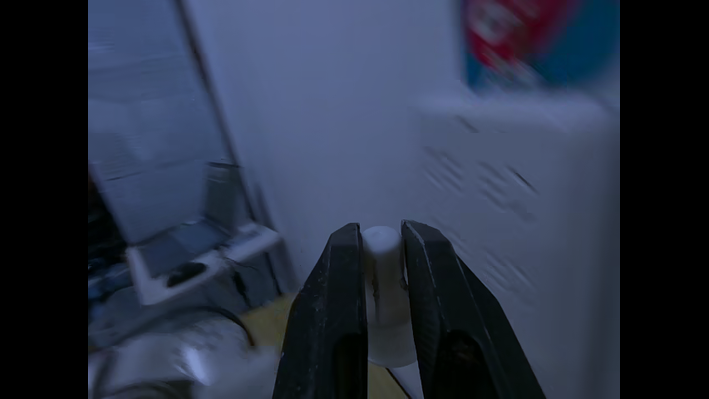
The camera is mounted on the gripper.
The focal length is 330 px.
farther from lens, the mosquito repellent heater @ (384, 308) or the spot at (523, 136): spot at (523, 136)
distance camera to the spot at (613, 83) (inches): 3.7
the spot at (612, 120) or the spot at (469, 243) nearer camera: spot at (612, 120)
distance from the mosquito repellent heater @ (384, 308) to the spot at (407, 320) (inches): 0.3
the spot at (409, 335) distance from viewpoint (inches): 3.8
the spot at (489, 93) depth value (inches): 5.0
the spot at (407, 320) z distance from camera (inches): 3.7
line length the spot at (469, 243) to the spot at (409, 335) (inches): 3.1
